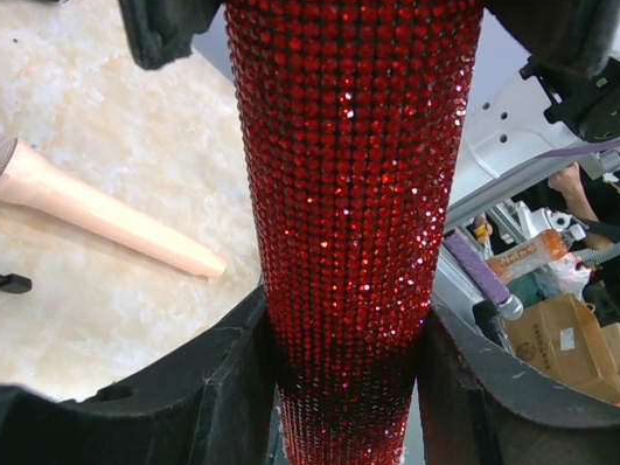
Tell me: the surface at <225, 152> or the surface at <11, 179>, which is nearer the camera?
the surface at <11, 179>

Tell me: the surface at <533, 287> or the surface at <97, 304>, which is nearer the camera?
the surface at <97, 304>

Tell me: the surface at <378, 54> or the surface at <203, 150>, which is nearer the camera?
the surface at <378, 54>

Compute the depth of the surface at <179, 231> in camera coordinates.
477 mm

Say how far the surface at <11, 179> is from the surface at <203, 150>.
257 mm

